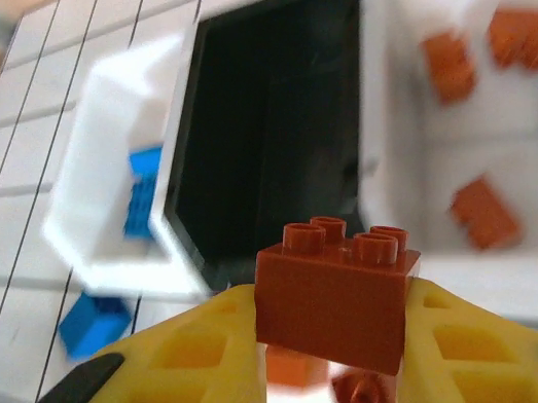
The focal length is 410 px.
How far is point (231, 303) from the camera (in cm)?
8.0
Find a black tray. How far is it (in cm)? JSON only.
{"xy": [265, 153], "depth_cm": 30.2}
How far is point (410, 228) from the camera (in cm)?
20.3
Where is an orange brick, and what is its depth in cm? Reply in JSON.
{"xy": [355, 387], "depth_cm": 20.8}
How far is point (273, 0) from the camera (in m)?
0.25
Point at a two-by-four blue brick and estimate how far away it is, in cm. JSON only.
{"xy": [97, 321], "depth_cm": 29.7}
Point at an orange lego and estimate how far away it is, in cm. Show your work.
Location: (330, 295)
Edges: (257, 274), (404, 303)
Size in the image = √((404 - 257)² + (303 - 274)²) = 150 px
Actual size ≈ 2.9 cm
Depth = focal length · actual size / size in the image = 410 · 2.9 / 150 = 7.9 cm
